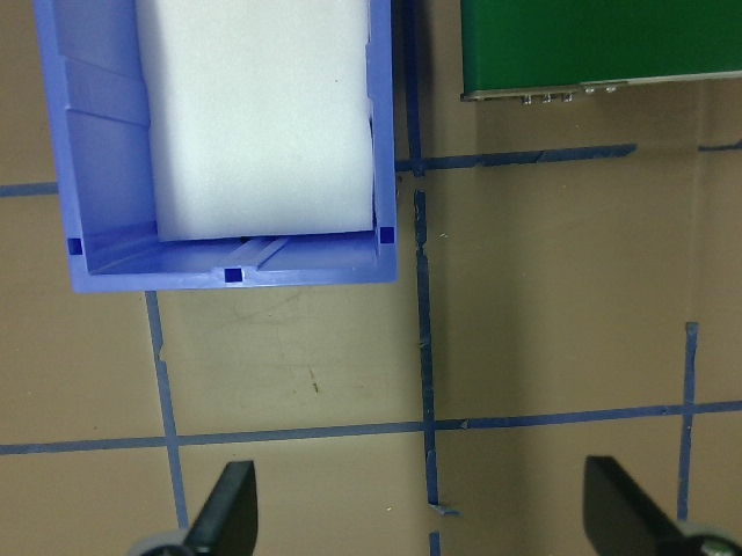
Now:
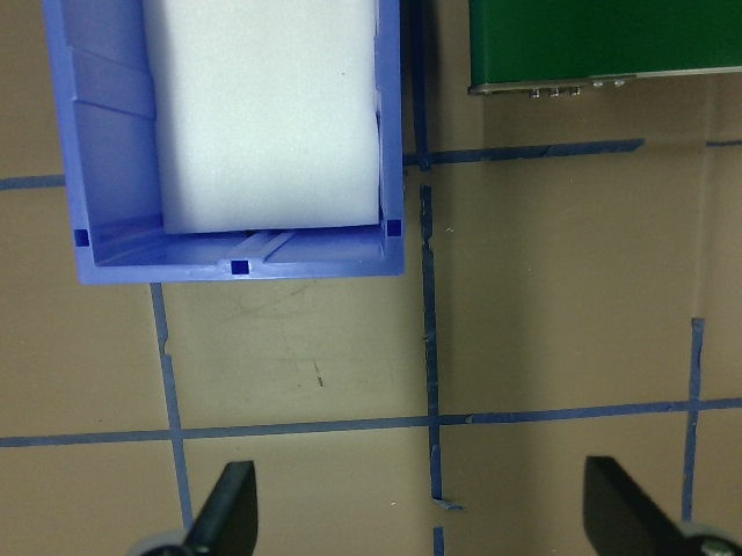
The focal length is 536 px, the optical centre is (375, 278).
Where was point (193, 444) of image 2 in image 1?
[188, 450]
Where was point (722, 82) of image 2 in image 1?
[714, 88]
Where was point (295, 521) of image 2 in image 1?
[291, 528]
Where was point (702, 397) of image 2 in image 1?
[696, 401]
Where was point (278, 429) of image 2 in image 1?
[274, 435]
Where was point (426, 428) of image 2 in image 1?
[421, 433]
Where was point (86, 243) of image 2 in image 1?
[79, 252]
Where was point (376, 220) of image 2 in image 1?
[369, 227]
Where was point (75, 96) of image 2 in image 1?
[68, 105]
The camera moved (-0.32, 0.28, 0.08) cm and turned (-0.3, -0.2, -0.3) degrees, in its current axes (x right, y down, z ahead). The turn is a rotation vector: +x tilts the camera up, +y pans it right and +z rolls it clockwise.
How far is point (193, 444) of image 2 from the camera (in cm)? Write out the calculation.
Same point in image 1: (188, 450)
Lens distortion: small
Without the rotation = (188, 450) rotated by (0.3, 0.2, 0.3) degrees = (190, 446)
Shift in x = 190 - 193 = -3 px, too small to triangulate
Depth: about 49.7 cm
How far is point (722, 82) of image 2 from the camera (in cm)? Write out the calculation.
Same point in image 1: (714, 88)
Lens distortion: small
Without the rotation = (714, 88) rotated by (0.3, 0.2, 0.3) degrees = (718, 86)
Shift in x = 718 - 722 = -4 px, too small to triangulate
Depth: about 41.9 cm
